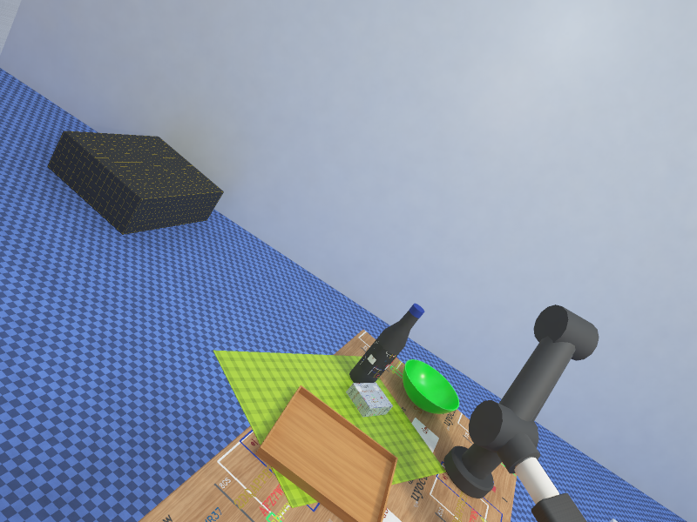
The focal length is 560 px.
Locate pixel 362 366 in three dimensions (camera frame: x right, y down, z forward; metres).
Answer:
(0.031, 0.241, 1.280)

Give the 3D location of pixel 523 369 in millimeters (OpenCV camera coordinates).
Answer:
(348, 216, 1123)

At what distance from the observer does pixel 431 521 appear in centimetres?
106.0

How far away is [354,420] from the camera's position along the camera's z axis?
1172mm

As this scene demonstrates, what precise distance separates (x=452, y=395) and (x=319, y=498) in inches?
23.45

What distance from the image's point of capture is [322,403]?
3.695 ft

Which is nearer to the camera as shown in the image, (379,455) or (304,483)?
(304,483)

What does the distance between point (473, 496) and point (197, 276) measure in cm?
191.6

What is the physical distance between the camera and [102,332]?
207.8 centimetres

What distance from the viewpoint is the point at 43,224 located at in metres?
2.387

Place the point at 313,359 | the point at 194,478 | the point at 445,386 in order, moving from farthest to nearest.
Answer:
the point at 445,386
the point at 313,359
the point at 194,478

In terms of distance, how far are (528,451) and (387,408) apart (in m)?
0.333

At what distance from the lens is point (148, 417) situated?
6.195ft

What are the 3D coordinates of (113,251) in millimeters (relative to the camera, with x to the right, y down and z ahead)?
(-1052, -41, 2522)

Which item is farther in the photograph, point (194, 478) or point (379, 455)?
point (379, 455)

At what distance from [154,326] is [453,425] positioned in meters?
1.370

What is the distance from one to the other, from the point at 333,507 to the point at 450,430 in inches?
20.94

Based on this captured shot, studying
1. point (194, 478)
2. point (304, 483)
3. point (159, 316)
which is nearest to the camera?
point (194, 478)

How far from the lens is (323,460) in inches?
39.87

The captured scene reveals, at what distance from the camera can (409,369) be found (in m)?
1.440

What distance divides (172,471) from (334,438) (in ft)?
3.037

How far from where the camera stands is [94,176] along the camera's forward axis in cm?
266.7
